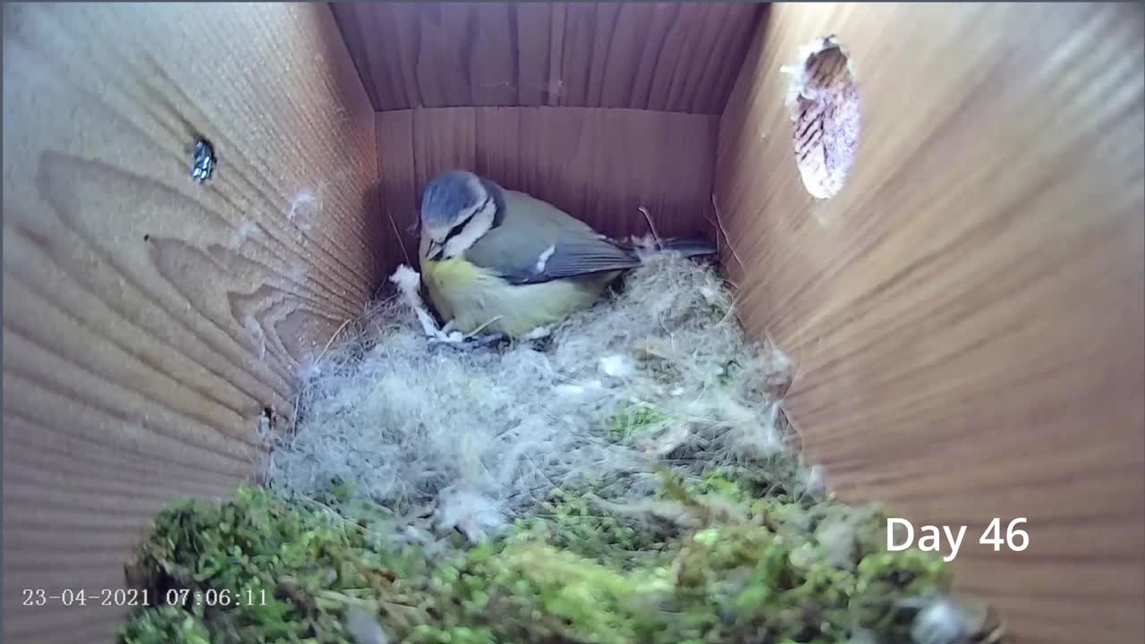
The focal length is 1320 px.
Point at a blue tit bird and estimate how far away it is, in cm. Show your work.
Location: (514, 258)
Edge pixels: (420, 241), (711, 253)
Apparent size = sqrt((711 - 420)^2 + (253 - 241)^2) = 291 px
Real size: about 10.0 cm
Distance from the camera = focal length * real size / apparent size = 1320 * 10.0 / 291 = 45.4 cm
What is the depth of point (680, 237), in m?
0.45
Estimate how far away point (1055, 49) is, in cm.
24.8
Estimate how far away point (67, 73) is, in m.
0.27
